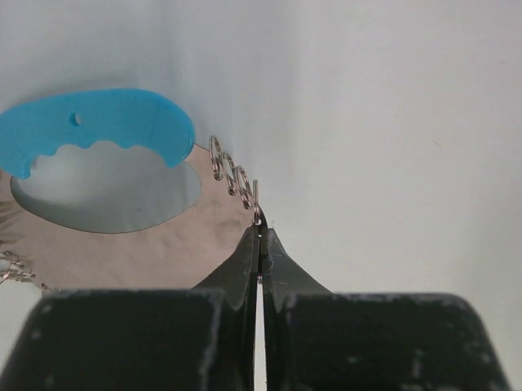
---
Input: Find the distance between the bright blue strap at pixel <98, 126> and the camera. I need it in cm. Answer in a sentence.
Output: The bright blue strap at pixel <98, 126> sits about 16.4 centimetres away.
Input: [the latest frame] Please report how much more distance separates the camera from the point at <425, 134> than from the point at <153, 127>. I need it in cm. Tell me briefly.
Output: Roughly 2.5 centimetres farther from the camera.
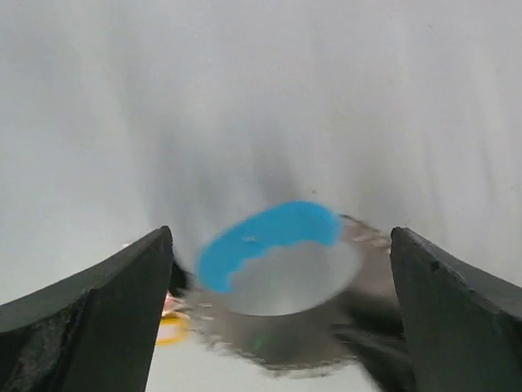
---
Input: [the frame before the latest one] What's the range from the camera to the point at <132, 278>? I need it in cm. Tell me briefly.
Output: 20.3 centimetres, roughly.
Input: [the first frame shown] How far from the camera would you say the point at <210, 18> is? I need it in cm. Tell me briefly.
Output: Roughly 15.5 centimetres.
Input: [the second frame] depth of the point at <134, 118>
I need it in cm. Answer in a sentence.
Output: The depth is 31.3 centimetres.
